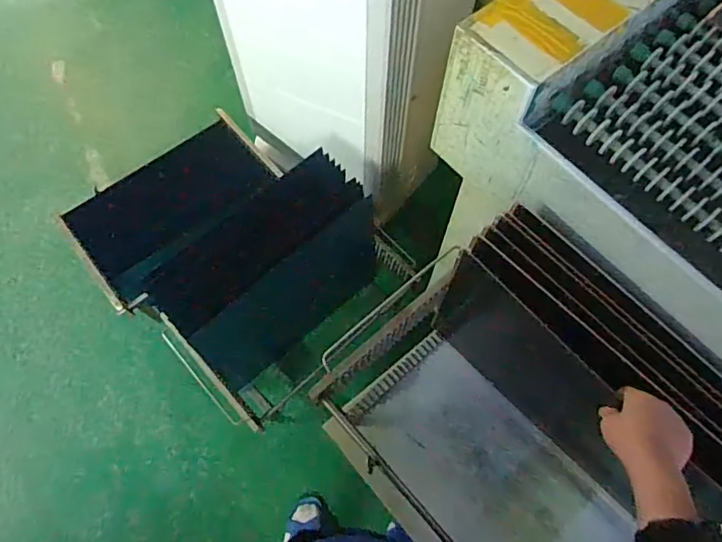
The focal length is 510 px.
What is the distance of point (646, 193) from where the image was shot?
0.696 metres

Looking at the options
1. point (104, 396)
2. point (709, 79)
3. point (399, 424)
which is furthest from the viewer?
point (104, 396)

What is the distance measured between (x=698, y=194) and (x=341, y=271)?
957 millimetres

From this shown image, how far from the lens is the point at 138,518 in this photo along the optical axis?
139.0 centimetres

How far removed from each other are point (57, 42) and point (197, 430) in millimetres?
1827

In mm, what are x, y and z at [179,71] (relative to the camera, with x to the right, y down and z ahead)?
(-734, -807, 2065)

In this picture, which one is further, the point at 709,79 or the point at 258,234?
the point at 258,234

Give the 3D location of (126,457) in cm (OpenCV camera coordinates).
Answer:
(-66.5, 53.0, 145.2)

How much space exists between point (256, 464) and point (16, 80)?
5.482 ft

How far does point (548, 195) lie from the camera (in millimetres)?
746

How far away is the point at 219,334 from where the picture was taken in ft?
5.007

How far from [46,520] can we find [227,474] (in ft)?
1.618

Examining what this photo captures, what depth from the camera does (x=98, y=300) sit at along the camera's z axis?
166.1cm

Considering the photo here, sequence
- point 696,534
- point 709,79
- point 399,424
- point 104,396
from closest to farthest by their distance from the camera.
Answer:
1. point 696,534
2. point 709,79
3. point 399,424
4. point 104,396

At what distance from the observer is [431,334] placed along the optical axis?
109.6 cm

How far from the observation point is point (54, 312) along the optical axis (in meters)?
1.652

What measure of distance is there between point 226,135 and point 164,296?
52.8 cm

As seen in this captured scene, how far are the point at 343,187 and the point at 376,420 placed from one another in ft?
2.179

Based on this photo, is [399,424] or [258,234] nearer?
[399,424]

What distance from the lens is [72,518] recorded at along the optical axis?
54.53 inches

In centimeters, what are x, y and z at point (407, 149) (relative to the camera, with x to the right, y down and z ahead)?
(15.8, -41.2, 173.9)

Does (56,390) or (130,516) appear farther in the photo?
(56,390)

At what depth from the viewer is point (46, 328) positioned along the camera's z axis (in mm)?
1632
